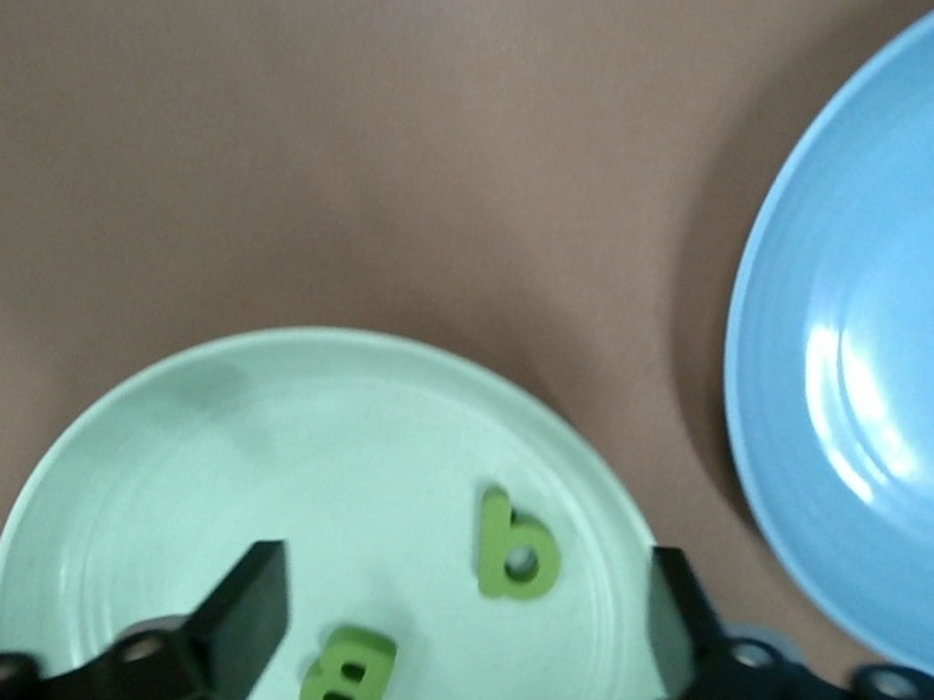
Laterally, the blue plate near (893, 340) lies away from the gripper tips by 11.8 cm to the right.
The green plate near (350, 444) is positioned to the gripper's left.
Depth-wise, along the approach, the blue plate near (893, 340) lies in front of the fingers by 2.9 cm.
